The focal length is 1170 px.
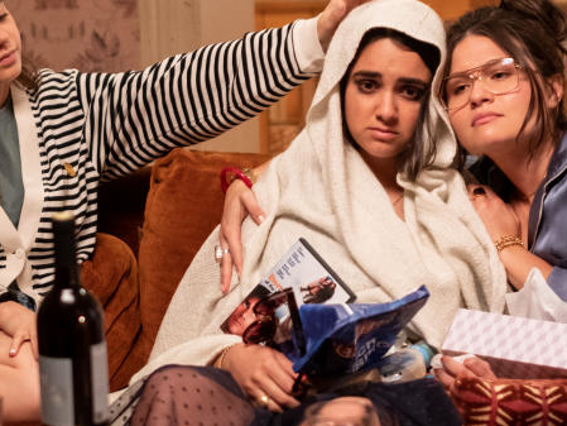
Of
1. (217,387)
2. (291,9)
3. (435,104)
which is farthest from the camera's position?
(291,9)

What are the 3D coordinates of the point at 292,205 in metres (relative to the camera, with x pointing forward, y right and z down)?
(2.28, 0.02, -0.01)

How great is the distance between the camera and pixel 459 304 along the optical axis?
7.14 feet

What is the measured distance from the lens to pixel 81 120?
8.16 ft

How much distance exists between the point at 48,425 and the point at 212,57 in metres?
1.23

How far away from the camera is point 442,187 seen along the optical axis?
2257 millimetres

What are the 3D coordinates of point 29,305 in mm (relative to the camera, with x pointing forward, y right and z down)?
(2326, -503, 183)

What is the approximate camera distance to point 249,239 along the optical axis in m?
2.29

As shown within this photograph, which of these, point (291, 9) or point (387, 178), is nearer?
point (387, 178)

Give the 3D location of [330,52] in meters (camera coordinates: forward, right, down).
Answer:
(2.28, 0.09, -0.31)

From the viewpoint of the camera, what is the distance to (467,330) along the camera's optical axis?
1.99 m

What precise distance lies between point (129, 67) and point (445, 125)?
4.00 ft

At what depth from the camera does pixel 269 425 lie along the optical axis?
6.09 feet

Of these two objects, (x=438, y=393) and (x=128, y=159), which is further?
(x=128, y=159)

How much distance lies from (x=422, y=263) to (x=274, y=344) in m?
0.36

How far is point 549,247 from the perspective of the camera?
2119 mm

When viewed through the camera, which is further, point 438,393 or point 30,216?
point 30,216

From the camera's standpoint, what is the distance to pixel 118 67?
10.5ft

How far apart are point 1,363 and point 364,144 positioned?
2.59ft

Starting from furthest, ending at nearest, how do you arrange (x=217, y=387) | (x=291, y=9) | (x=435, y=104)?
(x=291, y=9), (x=435, y=104), (x=217, y=387)

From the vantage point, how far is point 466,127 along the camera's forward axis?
2.16 m

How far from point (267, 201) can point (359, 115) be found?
0.26 meters

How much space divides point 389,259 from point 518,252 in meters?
0.24
